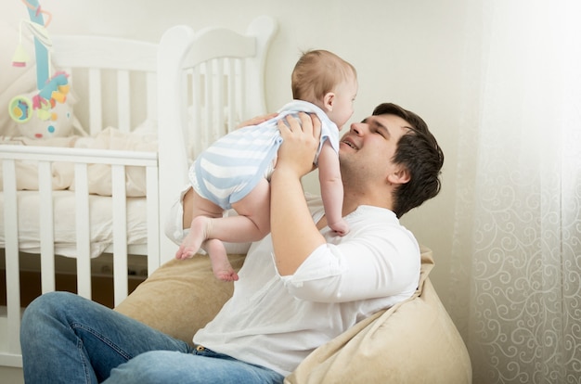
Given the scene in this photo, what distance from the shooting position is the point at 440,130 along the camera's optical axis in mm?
2500

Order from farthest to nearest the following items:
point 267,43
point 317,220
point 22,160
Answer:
point 267,43 > point 22,160 > point 317,220

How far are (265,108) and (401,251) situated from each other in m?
1.38

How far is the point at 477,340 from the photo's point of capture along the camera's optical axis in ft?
6.38

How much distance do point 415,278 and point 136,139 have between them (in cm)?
138

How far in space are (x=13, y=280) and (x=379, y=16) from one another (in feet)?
5.02

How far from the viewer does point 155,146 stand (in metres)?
2.53

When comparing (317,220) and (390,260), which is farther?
(317,220)

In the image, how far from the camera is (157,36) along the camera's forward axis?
3.00m

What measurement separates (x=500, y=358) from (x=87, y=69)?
81.4 inches

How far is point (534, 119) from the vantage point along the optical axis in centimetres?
181

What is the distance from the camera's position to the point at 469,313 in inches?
83.9

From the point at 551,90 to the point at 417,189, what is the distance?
409 millimetres

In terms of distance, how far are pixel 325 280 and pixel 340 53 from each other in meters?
1.42

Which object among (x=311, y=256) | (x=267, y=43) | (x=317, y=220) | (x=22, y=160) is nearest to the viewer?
(x=311, y=256)

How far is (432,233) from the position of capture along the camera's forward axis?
8.43 feet

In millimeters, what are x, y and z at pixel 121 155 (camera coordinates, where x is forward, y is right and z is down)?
(2096, -491, -106)

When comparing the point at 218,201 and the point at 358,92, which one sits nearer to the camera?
the point at 218,201

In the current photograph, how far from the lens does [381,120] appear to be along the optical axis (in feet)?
5.73

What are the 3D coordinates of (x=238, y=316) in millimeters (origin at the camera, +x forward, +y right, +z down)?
(1585, -113, 274)

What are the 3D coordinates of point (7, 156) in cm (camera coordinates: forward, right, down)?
(221, -87, -11)

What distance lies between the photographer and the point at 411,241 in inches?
61.3

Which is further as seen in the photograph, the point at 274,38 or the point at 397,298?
the point at 274,38
